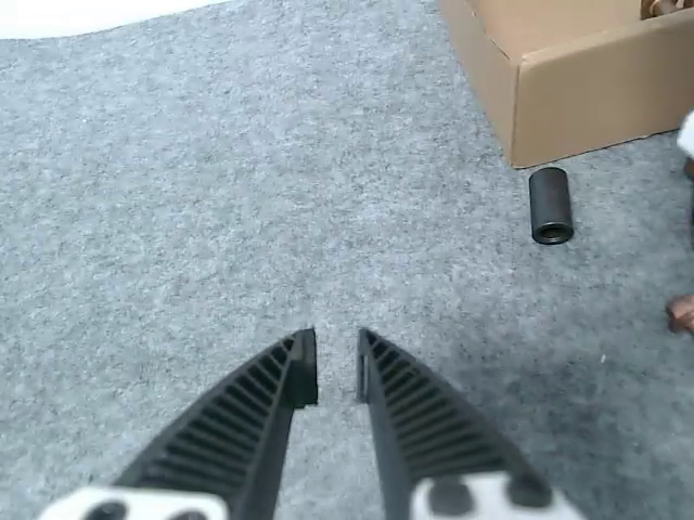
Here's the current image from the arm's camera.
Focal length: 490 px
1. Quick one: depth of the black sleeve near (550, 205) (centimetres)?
22.9 centimetres
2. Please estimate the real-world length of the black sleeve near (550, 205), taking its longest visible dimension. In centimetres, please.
3.8 centimetres
